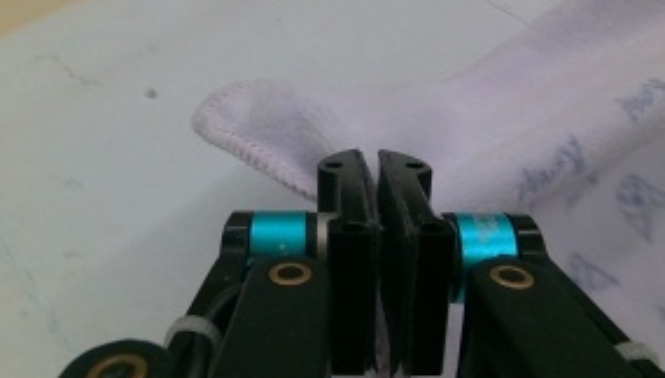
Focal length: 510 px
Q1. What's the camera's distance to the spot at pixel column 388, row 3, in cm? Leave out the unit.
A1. 29.6

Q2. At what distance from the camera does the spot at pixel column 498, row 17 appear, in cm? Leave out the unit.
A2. 29.2

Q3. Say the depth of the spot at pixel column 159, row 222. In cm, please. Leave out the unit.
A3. 20.6

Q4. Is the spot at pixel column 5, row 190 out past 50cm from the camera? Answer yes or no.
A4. no

